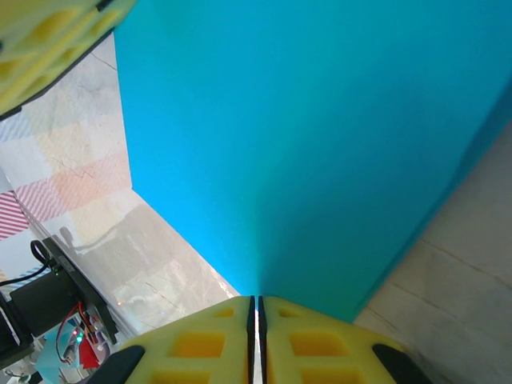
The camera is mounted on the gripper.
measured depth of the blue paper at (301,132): 5.9 cm
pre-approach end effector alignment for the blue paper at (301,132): Right: 0.8 cm, up: 5.7 cm
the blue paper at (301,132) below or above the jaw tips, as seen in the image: Above
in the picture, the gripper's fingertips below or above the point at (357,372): Above
